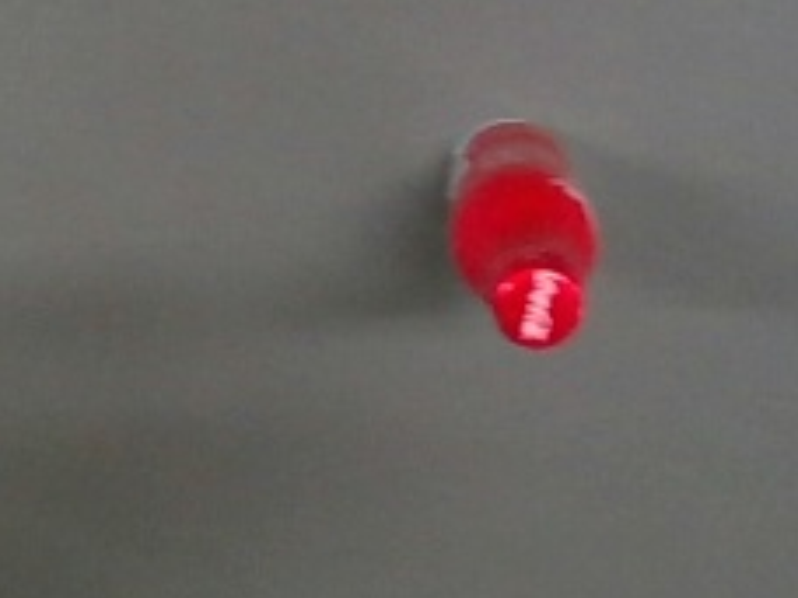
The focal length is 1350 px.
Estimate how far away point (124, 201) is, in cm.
60.6
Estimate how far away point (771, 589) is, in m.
0.633
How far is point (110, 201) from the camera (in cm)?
60.6
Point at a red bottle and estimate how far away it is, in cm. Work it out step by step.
Position in the image: (526, 239)
Edge pixels: (452, 240), (595, 231)
Apparent span = √((595 − 452)² + (240 − 231)²) = 143 px
True span ≈ 5.0 cm
Depth = focal length × true span ÷ apparent span = 1350 × 5.0 ÷ 143 = 47.2 cm
